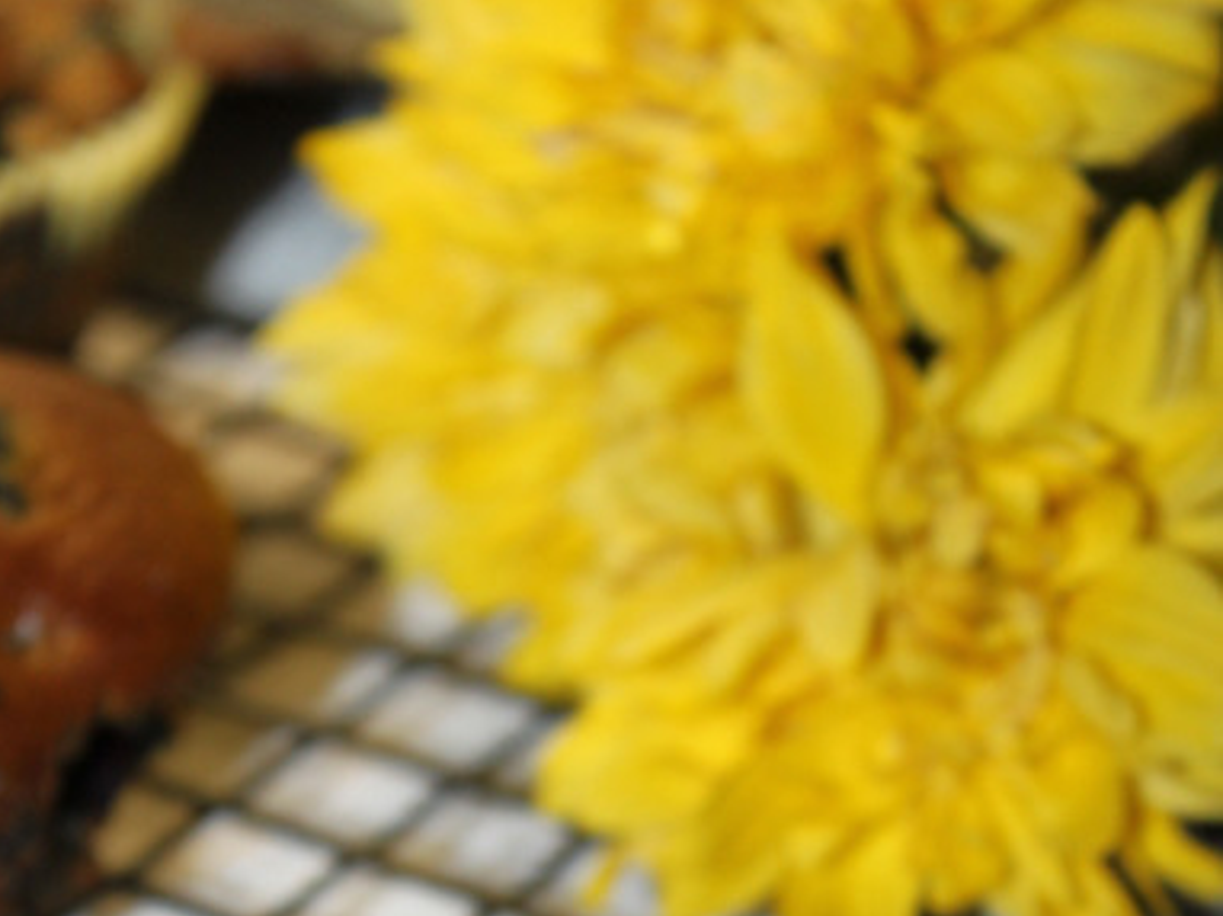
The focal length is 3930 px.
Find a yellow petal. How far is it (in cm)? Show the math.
Position in the image: (811, 382)
Endpoints: (769, 241), (853, 517)
Span in pixels = sqrt((853 - 769)^2 + (517 - 241)^2) = 288 px
Physical span ≈ 2.5 cm
Distance = focal length * physical span / span in pixels = 3930 * 2.5 / 288 = 34.1 cm
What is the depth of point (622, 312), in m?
0.362
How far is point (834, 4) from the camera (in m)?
0.341
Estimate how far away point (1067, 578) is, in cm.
34.3
